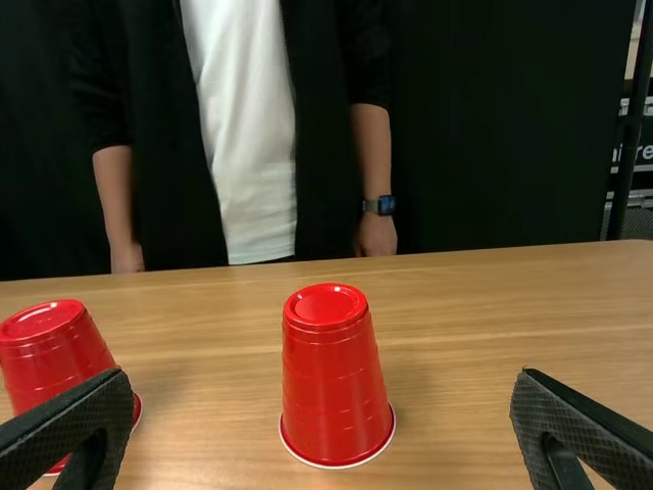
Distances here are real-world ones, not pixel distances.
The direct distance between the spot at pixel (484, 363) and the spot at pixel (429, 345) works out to 57 millimeters.
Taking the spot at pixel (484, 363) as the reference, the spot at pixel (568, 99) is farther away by 399 millimeters.
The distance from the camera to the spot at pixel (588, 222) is 881 millimeters.
